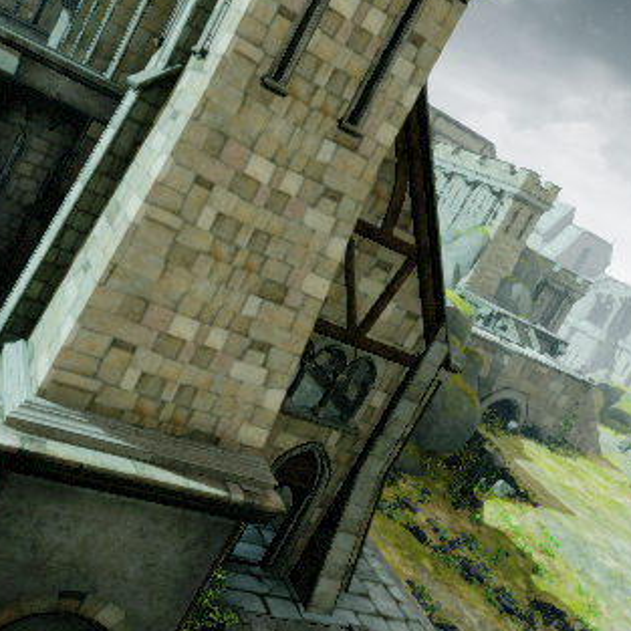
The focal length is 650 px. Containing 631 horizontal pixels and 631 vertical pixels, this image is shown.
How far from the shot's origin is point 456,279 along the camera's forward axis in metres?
56.1

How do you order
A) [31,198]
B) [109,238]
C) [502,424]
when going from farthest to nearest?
[502,424]
[31,198]
[109,238]

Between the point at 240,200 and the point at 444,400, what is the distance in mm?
26155

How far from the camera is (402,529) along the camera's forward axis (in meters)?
27.4

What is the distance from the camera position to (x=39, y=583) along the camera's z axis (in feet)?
35.7

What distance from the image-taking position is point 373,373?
1635 cm

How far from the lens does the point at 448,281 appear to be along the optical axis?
56.0m

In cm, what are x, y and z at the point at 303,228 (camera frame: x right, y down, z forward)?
(-23, -153, 1103)

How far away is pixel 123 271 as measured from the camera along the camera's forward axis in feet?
32.0

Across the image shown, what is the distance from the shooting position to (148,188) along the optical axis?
31.1 ft

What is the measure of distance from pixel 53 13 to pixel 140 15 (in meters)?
15.7

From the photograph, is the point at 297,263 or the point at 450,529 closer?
the point at 297,263

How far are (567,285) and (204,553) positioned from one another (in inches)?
2326

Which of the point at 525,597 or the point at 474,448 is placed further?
the point at 474,448

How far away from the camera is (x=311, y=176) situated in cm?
1072

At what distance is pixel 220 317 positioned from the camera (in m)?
10.9

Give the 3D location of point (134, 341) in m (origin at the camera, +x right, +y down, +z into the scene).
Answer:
(-2.93, 0.38, 10.28)

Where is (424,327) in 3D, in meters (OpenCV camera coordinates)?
(2.49, 0.13, 16.42)

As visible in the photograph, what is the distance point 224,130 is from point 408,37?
11.4ft

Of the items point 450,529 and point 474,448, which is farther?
point 474,448

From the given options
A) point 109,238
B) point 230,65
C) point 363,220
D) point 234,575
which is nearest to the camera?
point 230,65

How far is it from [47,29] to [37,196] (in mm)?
15908

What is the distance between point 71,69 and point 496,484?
27922 mm
